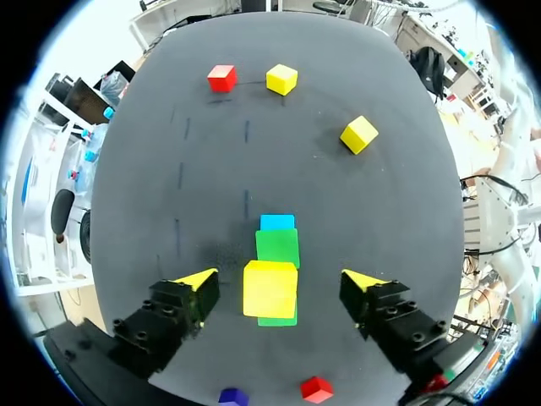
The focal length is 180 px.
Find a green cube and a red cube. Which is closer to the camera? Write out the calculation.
Green cube: pixel (276, 245), depth ~ 12.4 cm
Red cube: pixel (222, 76), depth ~ 18.0 cm
Comparison: 12.4 < 18.0
Answer: green cube
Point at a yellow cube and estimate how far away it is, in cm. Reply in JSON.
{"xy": [359, 131], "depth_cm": 17.1}
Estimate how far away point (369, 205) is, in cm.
19.1
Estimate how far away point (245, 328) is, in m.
0.168
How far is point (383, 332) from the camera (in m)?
0.049
